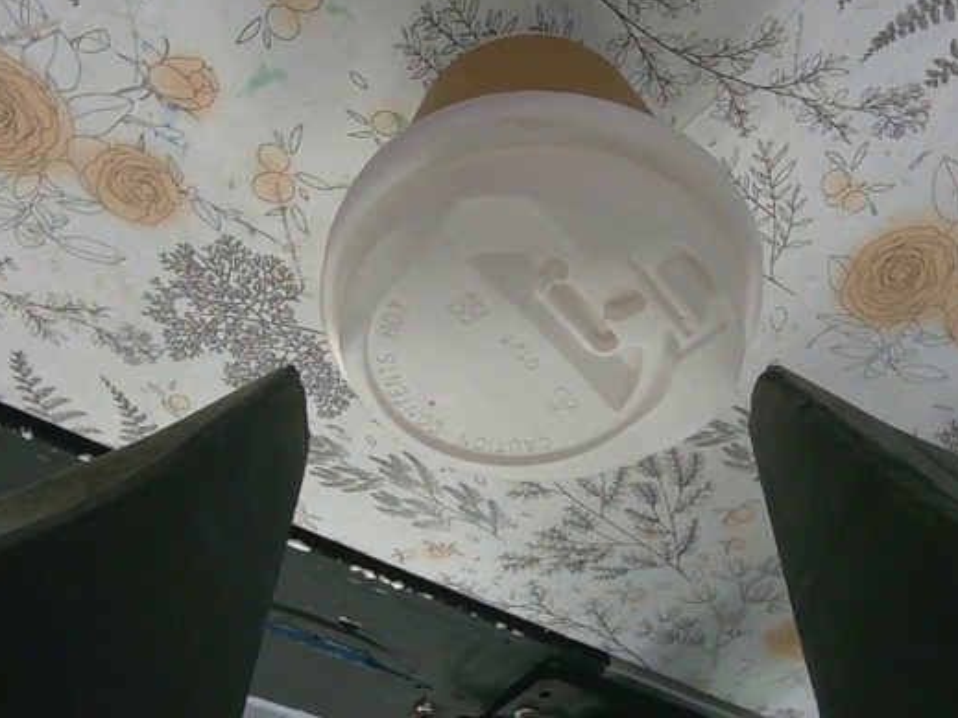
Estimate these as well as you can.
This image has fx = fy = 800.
### whats the distance gripper tips -> the lid at pixel (545, 285)
I need it in inches. Return JSON.
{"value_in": 0.7}

